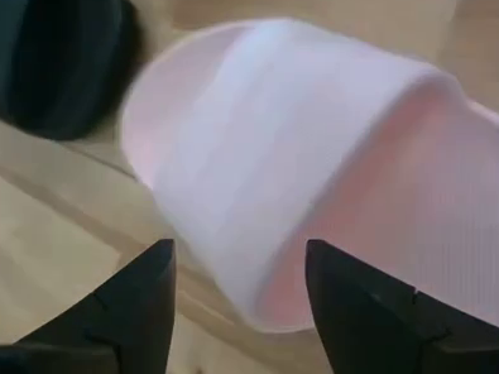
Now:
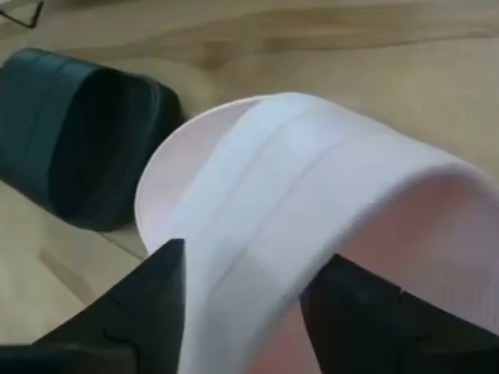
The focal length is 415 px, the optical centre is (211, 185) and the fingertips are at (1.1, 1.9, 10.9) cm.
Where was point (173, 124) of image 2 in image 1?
[133, 34]
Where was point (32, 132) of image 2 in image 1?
out of view
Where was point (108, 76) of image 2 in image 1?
out of view
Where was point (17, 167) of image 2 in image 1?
out of view
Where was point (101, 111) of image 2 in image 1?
[55, 20]
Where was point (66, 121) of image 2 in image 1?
[19, 30]
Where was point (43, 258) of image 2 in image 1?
out of view
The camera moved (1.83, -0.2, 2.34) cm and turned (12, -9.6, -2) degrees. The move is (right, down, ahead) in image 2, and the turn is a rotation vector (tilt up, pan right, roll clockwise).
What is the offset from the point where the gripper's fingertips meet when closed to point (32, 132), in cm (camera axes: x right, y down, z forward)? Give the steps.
Same point in image 1: out of view, so can't triangulate
Estimated depth ~ 24.2 cm
Right of the camera ~ -10.6 cm
Down from the camera ~ -3.2 cm
From the fingertips = (right, down, depth) - fingertips = (-10.6, -3.2, 24.2) - (1.1, 1.9, 10.9) = (-11.7, -5.1, 13.3) cm
Would closing now pinch that exact spot? no
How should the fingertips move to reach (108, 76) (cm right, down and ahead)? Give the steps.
Same point in image 1: out of view, so can't triangulate
Estimated depth ~ 23.7 cm
Right of the camera = (x - centre x) * depth / focal length = (108 - 211) * 23.7 / 415 = -5.9 cm
Down from the camera = (y - centre y) * depth / focal length = (76 - 185) * 23.7 / 415 = -6.2 cm
From the fingertips = (right, down, depth) - fingertips = (-5.9, -6.2, 23.7) - (1.1, 1.9, 10.9) = (-7.0, -8.1, 12.8) cm
Would closing now pinch that exact spot? no
